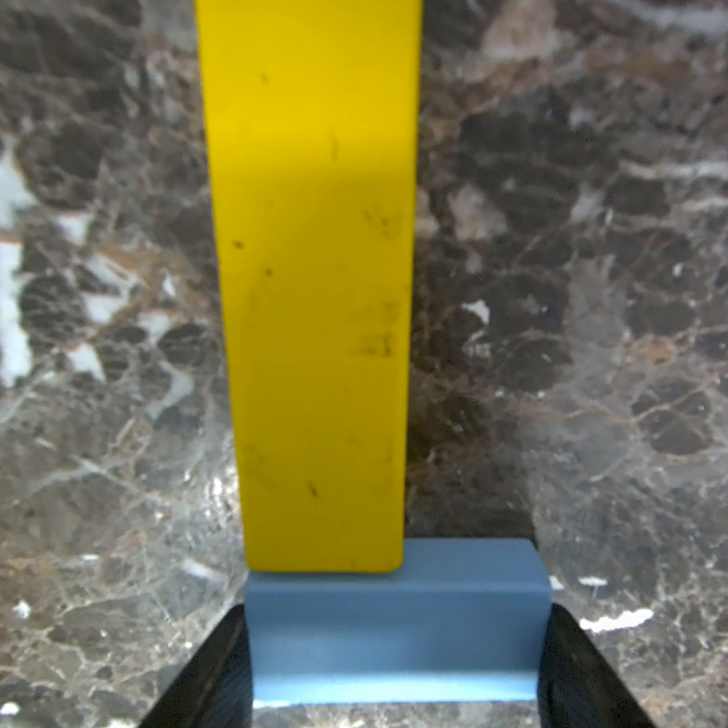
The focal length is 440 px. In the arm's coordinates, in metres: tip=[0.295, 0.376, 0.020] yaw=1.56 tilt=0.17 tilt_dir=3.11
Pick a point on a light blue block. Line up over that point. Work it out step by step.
Light blue block: at (435, 630)
Going straight down, the gripper lands at: (396, 616)
Offset right in the image ≈ 0.008 m
Offset up in the image ≈ 0.006 m, after correcting for the viewing angle (in raw pixels, the point is below the landing spot)
Image right, in the arm's axes = (cos(yaw), sin(yaw)) = (cos(1.56), sin(1.56)) = (0.011, 1.000)
Image up, in the arm's axes = (-sin(yaw), cos(yaw)) = (-1.000, 0.011)
Move = offset right × image right + offset up × image up = 0.008 × (0.011, 1.000) + 0.006 × (-1.000, 0.011) = (-0.006, 0.008) m
Goal = tip + move = (0.295, 0.376) + (-0.006, 0.008) = (0.289, 0.384) m
Length of the move = √((-0.006)² + 0.008²) = 0.010 m
Lined up before the move (within 0.02 m)? 0.010 < 0.02, so yes
